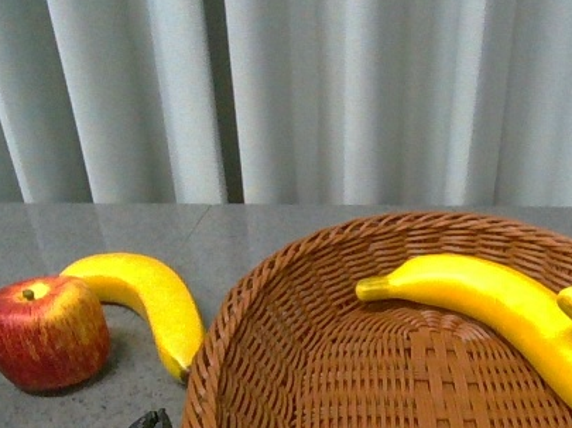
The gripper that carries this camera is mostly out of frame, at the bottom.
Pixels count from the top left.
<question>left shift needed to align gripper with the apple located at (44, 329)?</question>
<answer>yes</answer>
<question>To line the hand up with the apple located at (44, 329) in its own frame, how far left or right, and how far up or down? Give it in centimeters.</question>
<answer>left: 17.6 / down: 10.7</answer>
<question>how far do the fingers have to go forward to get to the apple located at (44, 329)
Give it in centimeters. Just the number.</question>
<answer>19.0</answer>
